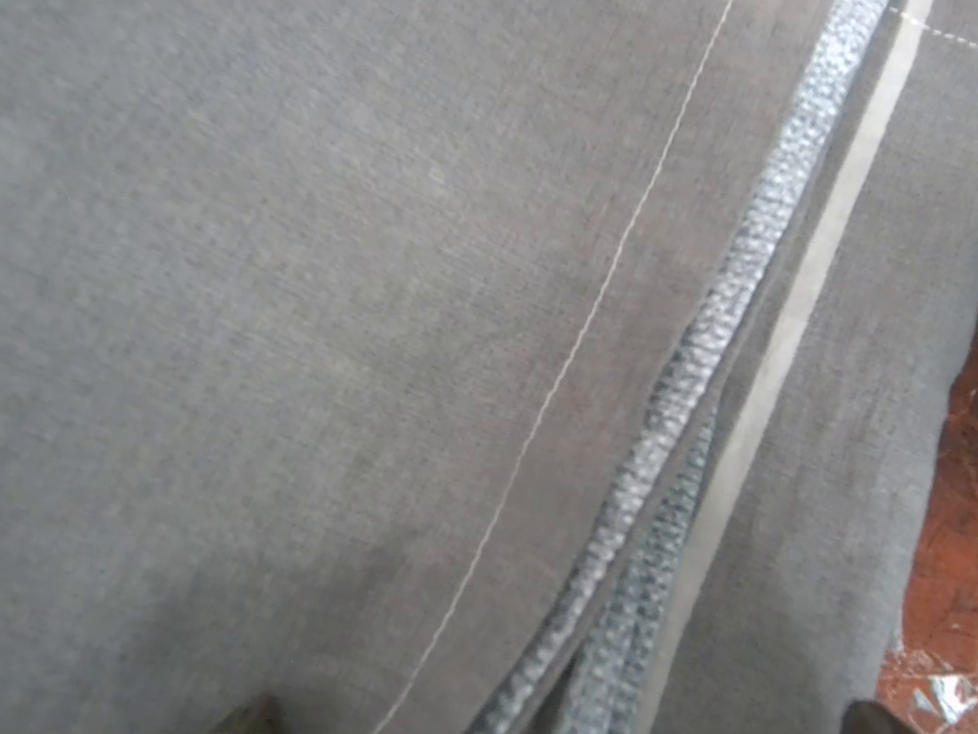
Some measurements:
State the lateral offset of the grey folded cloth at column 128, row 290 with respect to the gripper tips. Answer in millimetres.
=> 67 millimetres to the left
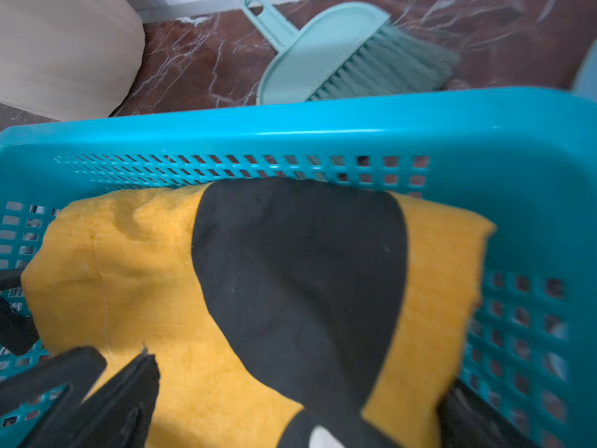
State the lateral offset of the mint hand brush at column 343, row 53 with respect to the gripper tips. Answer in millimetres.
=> 45 millimetres to the right
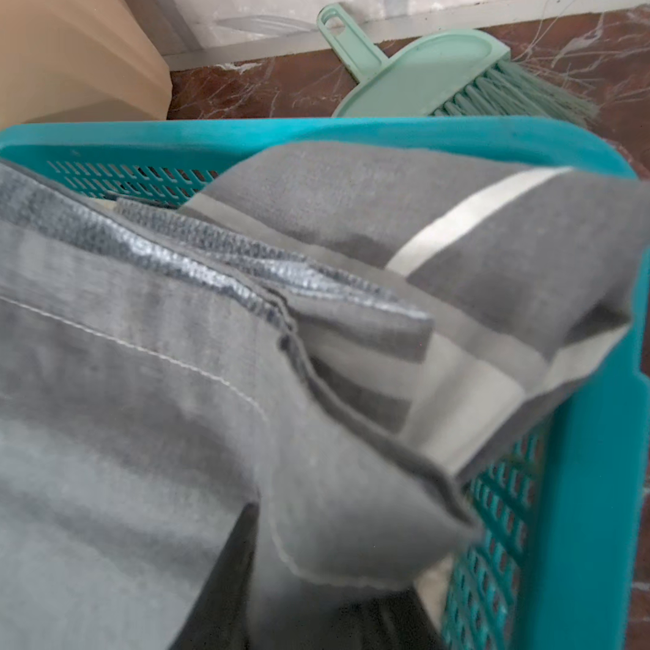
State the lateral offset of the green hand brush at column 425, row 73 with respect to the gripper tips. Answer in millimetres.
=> 72 millimetres to the right
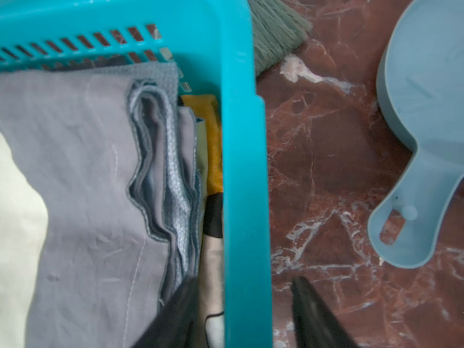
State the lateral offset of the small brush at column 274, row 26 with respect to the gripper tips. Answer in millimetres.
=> 24 millimetres to the right
